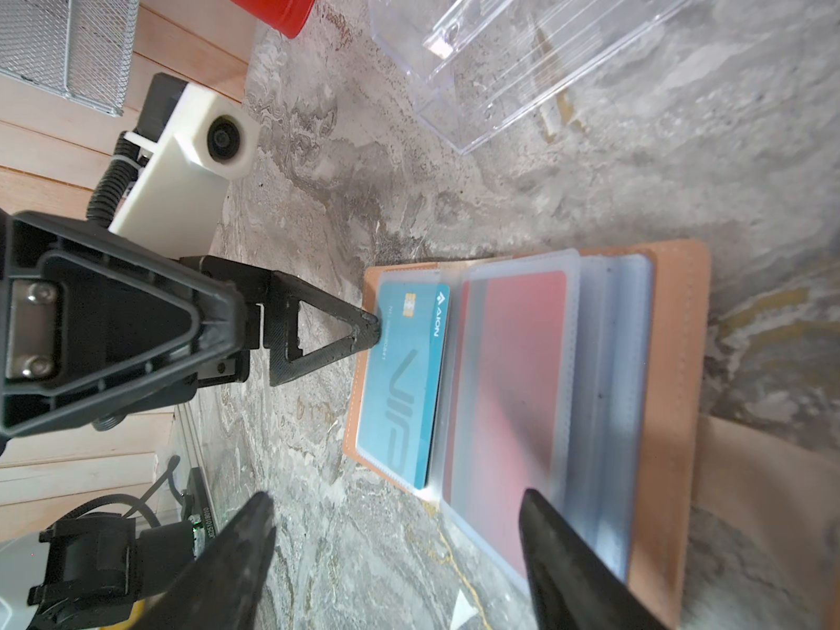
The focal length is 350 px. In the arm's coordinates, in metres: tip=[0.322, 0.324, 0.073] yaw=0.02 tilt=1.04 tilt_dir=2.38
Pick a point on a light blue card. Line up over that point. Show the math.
Light blue card: pixel (403, 376)
Where the gripper would land: (500, 482)
Offset right in the image ≈ -0.055 m
Offset up in the image ≈ 0.035 m
Image right, in the arm's axes = (cos(yaw), sin(yaw)) = (cos(0.02), sin(0.02)) = (1.000, 0.020)
Image up, in the arm's axes = (-sin(yaw), cos(yaw)) = (-0.020, 1.000)
Move = offset right × image right + offset up × image up = -0.055 × (1.000, 0.020) + 0.035 × (-0.020, 1.000) = (-0.056, 0.034) m
New position = tip + move = (0.322, 0.324) + (-0.056, 0.034) = (0.266, 0.358) m
Distance to move = √((-0.056)² + 0.034²) = 0.066 m
Lined up before moving (within 0.02 m)? 0.066 ≥ 0.02, so no
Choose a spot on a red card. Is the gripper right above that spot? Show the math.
Red card: pixel (513, 381)
Where the gripper would land: (500, 482)
Offset right in the image ≈ 0.008 m
Offset up in the image ≈ 0.032 m
Image right, in the arm's axes = (cos(yaw), sin(yaw)) = (cos(0.02), sin(0.02)) = (1.000, 0.020)
Image up, in the arm's axes = (-sin(yaw), cos(yaw)) = (-0.020, 1.000)
Move = offset right × image right + offset up × image up = 0.008 × (1.000, 0.020) + 0.032 × (-0.020, 1.000) = (0.007, 0.032) m
New position = tip + move = (0.322, 0.324) + (0.007, 0.032) = (0.329, 0.356) m
Distance to move = √(0.007² + 0.032²) = 0.033 m
Lined up (within 0.02 m)? 0.033 ≥ 0.02, so no
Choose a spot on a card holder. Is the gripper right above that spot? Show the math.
Card holder: pixel (679, 326)
Where the gripper would land: (500, 482)
Offset right in the image ≈ 0.054 m
Offset up in the image ≈ 0.046 m
Image right, in the arm's axes = (cos(yaw), sin(yaw)) = (cos(0.02), sin(0.02)) = (1.000, 0.020)
Image up, in the arm's axes = (-sin(yaw), cos(yaw)) = (-0.020, 1.000)
Move = offset right × image right + offset up × image up = 0.054 × (1.000, 0.020) + 0.046 × (-0.020, 1.000) = (0.053, 0.047) m
New position = tip + move = (0.322, 0.324) + (0.053, 0.047) = (0.375, 0.371) m
Distance to move = √(0.053² + 0.047²) = 0.071 m
Lined up (within 0.02 m)? 0.071 ≥ 0.02, so no
